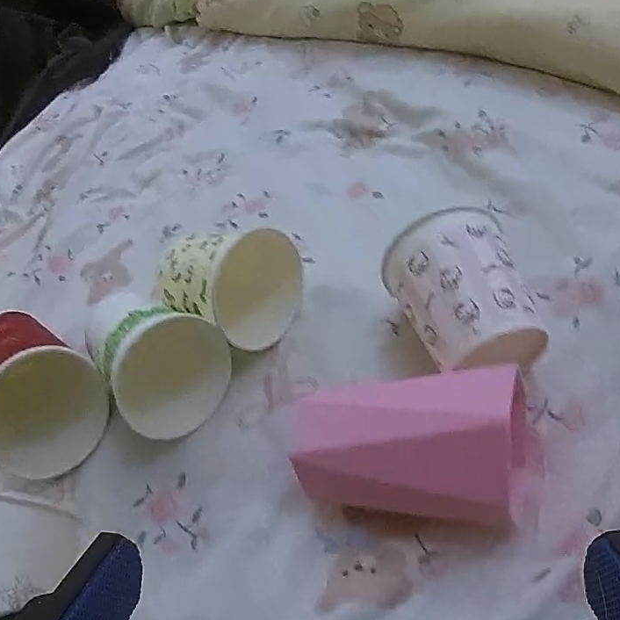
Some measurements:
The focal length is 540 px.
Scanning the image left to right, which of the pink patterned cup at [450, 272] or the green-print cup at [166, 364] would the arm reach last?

the pink patterned cup

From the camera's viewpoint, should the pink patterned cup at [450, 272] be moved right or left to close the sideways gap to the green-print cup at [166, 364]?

left

